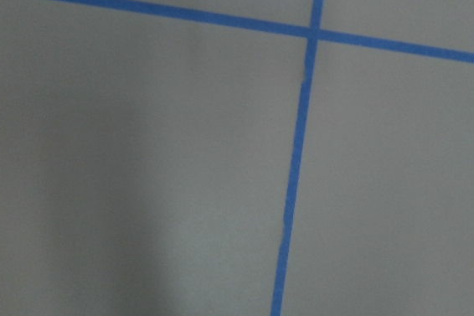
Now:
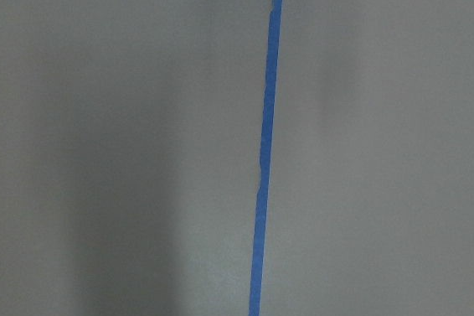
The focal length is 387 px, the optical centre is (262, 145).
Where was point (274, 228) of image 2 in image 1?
[293, 280]
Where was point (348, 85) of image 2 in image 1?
[368, 152]
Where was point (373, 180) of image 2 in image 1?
[384, 238]
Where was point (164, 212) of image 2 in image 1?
[192, 264]
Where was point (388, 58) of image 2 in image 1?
[405, 128]
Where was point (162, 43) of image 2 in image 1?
[200, 106]
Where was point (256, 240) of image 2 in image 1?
[276, 291]
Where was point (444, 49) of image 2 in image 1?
[454, 123]
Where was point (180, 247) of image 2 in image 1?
[205, 297]
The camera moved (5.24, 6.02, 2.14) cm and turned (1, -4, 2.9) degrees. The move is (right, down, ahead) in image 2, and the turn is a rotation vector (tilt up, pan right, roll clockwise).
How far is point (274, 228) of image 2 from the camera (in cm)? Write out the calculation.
Match in image 1: (293, 280)
Lens distortion: small
With the camera's turn undone = (293, 280) rotated by (-1, 4, -2.9) degrees = (328, 286)
Parallax in y = 286 - 228 = 58 px
Pixels from centre = 286 - 145 = 141 px
Depth = (focal length * move down - pixels from centre * move ahead) / parallax = (387 * 6.02 - 141 * 2.14) / 58 = (2329.74 - 301.74) / 58 = 2028 / 58 = 35.0 cm
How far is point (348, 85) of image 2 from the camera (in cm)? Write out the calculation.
Match in image 1: (368, 152)
Lens distortion: small
With the camera's turn undone = (368, 152) rotated by (-1, 4, -2.9) degrees = (398, 153)
Parallax in y = 153 - 85 = 68 px
Pixels from centre = 153 - 145 = 8 px
Depth = (focal length * move down - pixels from centre * move ahead) / parallax = (387 * 6.02 - 8 * 2.14) / 68 = (2329.74 - 17.12) / 68 = 2312.62 / 68 = 34.0 cm
